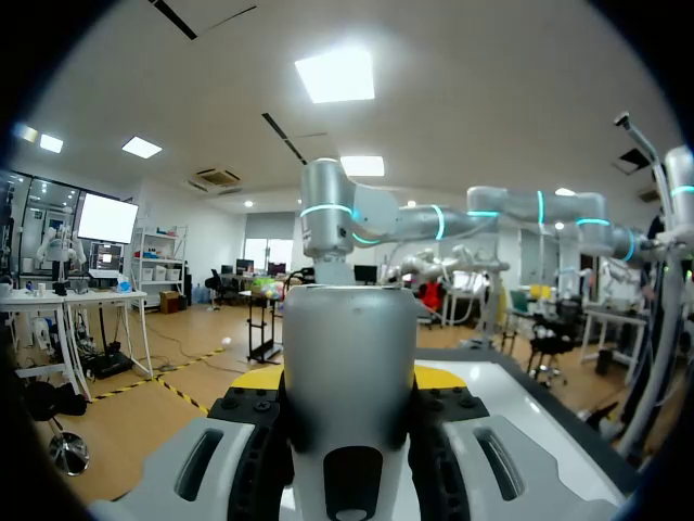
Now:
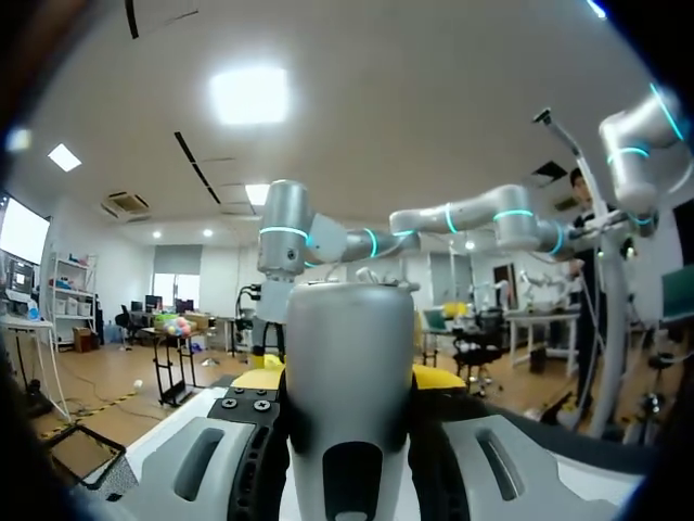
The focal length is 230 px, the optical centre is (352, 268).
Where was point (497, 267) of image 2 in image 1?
[583, 253]
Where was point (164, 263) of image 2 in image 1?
[256, 229]
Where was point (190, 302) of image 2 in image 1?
[282, 265]
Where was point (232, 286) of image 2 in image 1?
hidden
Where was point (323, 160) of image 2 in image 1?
[417, 134]
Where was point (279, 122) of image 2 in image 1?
[369, 100]
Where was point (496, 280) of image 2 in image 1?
[581, 267]
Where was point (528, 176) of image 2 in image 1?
[613, 161]
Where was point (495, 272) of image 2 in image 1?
[581, 258]
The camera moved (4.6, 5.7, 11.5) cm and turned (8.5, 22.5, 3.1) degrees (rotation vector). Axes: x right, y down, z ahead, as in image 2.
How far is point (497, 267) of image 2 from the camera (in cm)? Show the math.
Same point in image 1: (583, 253)
Lens distortion: too large to triangulate
Estimated depth: about 506.7 cm
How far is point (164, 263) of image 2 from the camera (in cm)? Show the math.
Same point in image 1: (256, 229)
Lens distortion: too large to triangulate
Estimated depth: about 404.2 cm
